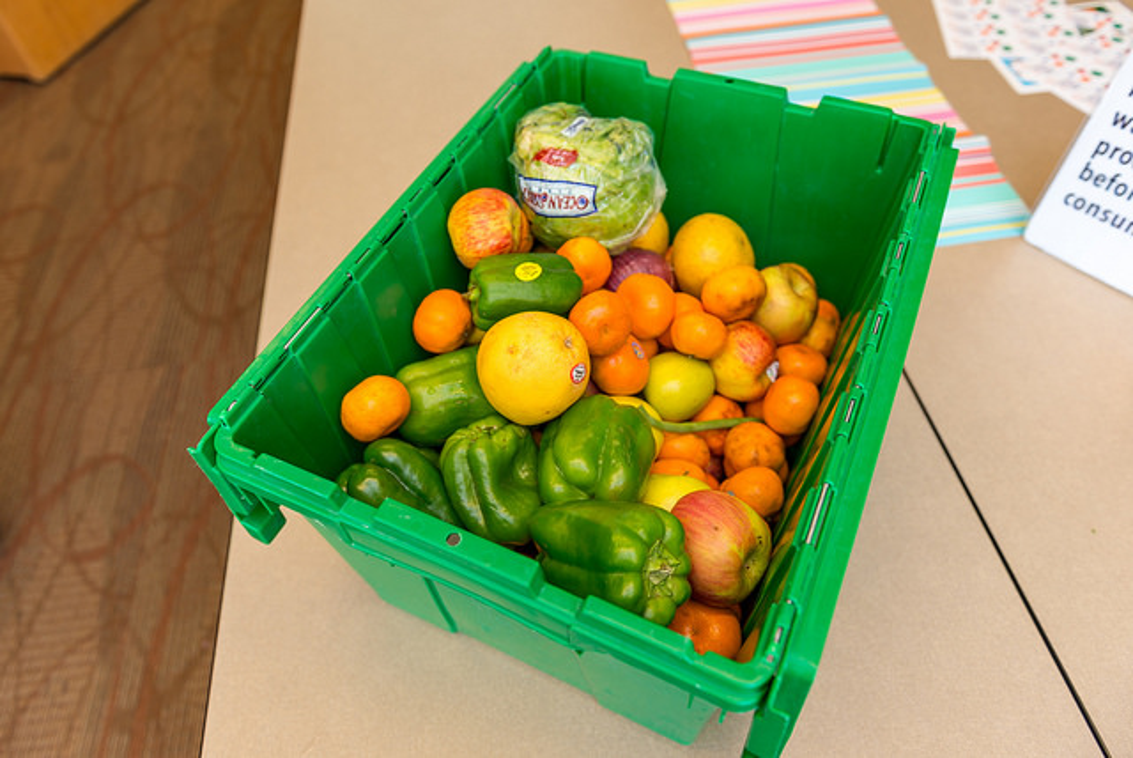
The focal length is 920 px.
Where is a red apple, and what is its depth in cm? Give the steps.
Pixel: (723, 546)
Edges: (709, 489), (737, 601)
Apparent size = √((737 - 709)² + (601 - 489)²) = 115 px
True size ≈ 7.8 cm
Distance from the camera = focal length × true size / apparent size = 920 × 7.8 / 115 = 62.4 cm
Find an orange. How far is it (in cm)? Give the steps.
Pixel: (709, 250)
Edges: (673, 271), (742, 227)
Apparent size = √((742 - 673)² + (271 - 227)²) = 82 px
True size ≈ 7.4 cm
Distance from the camera = focal length × true size / apparent size = 920 × 7.4 / 82 = 83.0 cm
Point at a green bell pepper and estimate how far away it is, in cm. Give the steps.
Pixel: (615, 555)
Edges: (531, 523), (687, 581)
Apparent size = √((687 - 531)² + (581 - 523)²) = 166 px
True size ≈ 10.5 cm
Distance from the camera = focal length × true size / apparent size = 920 × 10.5 / 166 = 58.2 cm
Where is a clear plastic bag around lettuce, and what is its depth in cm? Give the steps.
Pixel: (585, 176)
Edges: (516, 133), (652, 216)
Apparent size = √((652 - 516)² + (216 - 133)²) = 159 px
True size ≈ 13.8 cm
Distance from the camera = focal length × true size / apparent size = 920 × 13.8 / 159 = 79.8 cm
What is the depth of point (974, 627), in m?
0.703
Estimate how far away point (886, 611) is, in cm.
71.4
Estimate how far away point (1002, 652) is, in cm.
69.1
